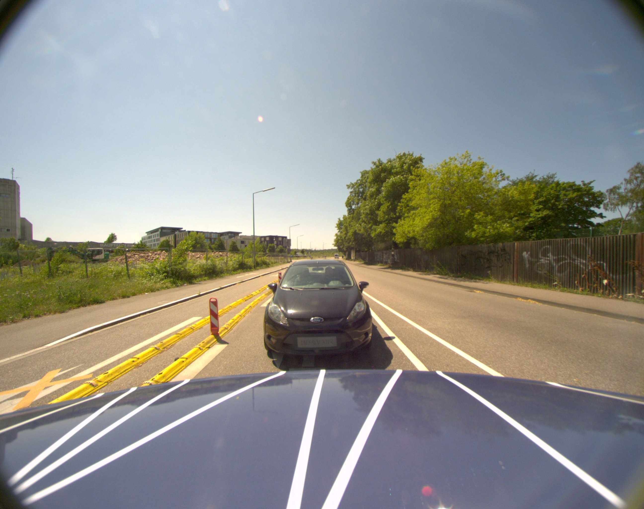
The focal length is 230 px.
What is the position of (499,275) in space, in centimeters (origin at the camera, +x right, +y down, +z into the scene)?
(922, 96, 1184)

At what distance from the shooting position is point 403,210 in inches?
822

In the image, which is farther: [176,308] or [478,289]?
[478,289]

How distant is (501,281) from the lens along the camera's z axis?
11.7 m

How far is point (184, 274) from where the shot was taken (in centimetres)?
1279

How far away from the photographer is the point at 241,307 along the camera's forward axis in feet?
24.7

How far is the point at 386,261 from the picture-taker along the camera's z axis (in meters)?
28.4

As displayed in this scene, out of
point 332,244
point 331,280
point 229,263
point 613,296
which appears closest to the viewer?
point 331,280

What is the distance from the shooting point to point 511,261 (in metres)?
11.1

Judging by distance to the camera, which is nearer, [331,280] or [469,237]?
[331,280]

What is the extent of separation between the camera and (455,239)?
16285 millimetres

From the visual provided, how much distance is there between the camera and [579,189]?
4371 cm

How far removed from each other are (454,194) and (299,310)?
56.8 feet

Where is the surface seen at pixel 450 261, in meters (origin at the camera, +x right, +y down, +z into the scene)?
(8.84, 0.34, 15.68)

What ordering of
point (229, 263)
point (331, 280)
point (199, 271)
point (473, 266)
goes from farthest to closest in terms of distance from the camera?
point (229, 263) → point (199, 271) → point (473, 266) → point (331, 280)

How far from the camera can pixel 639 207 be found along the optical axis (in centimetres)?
4590

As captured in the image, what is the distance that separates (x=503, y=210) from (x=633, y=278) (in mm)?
9424

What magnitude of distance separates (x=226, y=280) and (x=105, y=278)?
655 centimetres

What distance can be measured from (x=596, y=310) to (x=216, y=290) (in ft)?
45.8

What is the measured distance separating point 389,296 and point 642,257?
748 centimetres

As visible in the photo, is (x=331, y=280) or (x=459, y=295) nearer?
(x=331, y=280)

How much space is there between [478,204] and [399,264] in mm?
11417

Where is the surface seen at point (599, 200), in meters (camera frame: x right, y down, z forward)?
(52.39, -10.59, 42.84)
